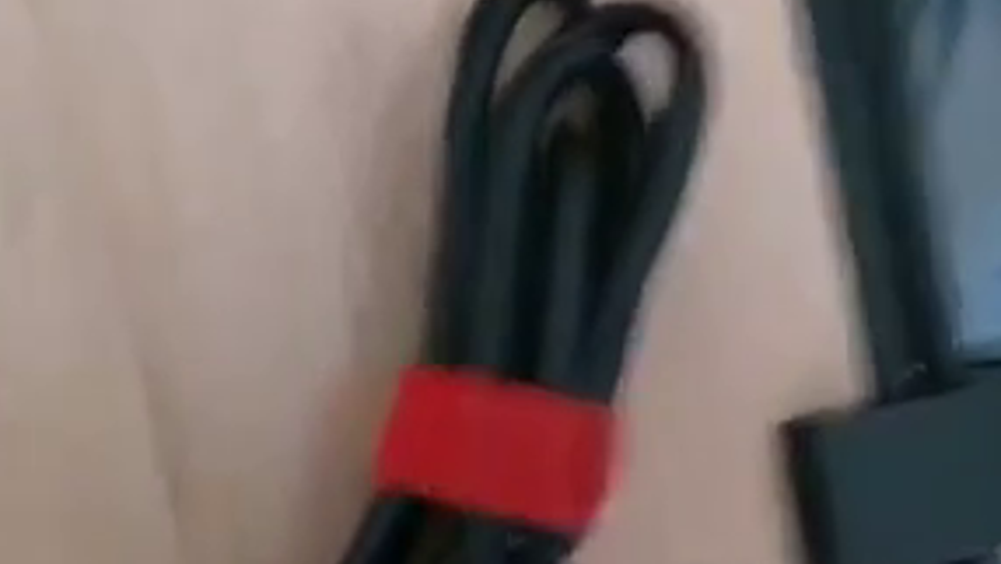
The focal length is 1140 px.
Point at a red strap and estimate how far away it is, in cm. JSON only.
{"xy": [498, 446], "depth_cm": 12.4}
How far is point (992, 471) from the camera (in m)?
0.184
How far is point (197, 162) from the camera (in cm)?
13.4
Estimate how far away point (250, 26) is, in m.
0.137
